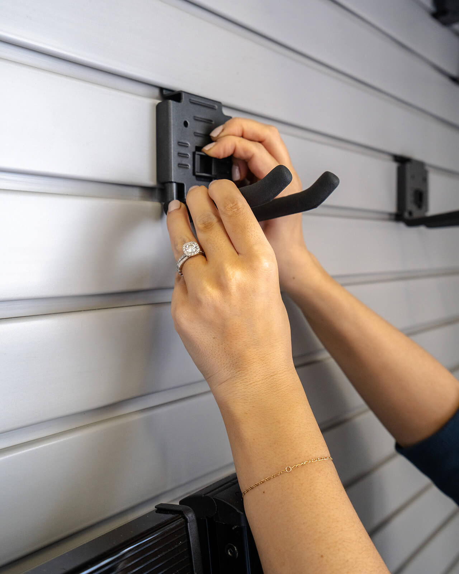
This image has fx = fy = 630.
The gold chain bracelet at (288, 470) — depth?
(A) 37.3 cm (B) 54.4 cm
(A)

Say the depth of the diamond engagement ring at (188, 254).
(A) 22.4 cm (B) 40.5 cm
(B)

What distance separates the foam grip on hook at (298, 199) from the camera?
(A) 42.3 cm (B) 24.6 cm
(A)

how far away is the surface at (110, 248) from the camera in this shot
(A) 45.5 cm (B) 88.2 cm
(A)

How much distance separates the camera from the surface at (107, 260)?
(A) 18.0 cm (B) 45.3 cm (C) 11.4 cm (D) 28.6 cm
(B)

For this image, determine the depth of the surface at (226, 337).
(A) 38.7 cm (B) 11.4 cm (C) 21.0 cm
(A)

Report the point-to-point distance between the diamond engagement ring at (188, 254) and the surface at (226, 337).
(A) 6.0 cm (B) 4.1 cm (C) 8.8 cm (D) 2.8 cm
(A)

